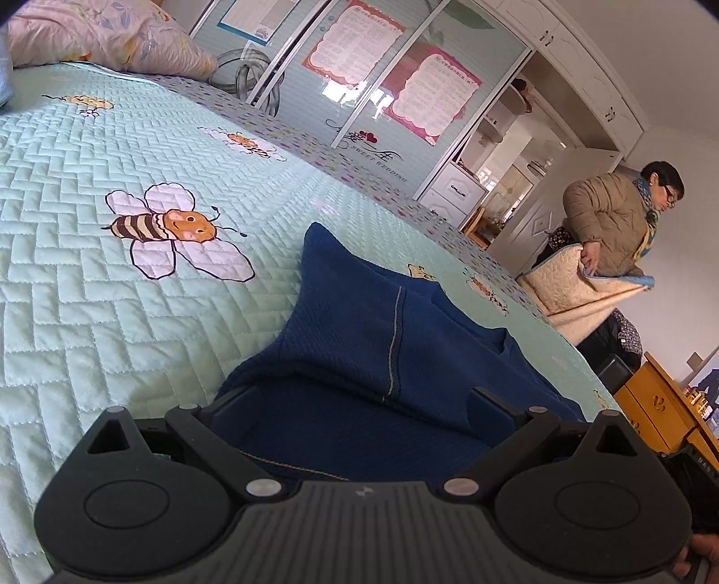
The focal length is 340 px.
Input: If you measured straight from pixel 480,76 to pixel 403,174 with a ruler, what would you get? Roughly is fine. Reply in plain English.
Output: The estimated distance from pixel 403,174 to pixel 480,76 is 0.9 metres.
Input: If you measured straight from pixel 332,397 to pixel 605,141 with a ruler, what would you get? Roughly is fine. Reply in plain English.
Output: The estimated distance from pixel 605,141 to pixel 332,397 is 3.3 metres.
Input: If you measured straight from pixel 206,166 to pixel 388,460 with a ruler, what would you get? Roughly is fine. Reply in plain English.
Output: The estimated distance from pixel 388,460 to pixel 206,166 is 0.4 metres.
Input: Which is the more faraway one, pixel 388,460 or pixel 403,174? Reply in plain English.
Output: Between pixel 403,174 and pixel 388,460, the one that lies farther from the camera is pixel 403,174.
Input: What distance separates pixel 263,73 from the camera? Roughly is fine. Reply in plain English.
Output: The depth of pixel 263,73 is 1.7 metres.
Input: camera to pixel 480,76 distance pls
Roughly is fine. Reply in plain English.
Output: The distance between the lens and pixel 480,76 is 1.8 metres.
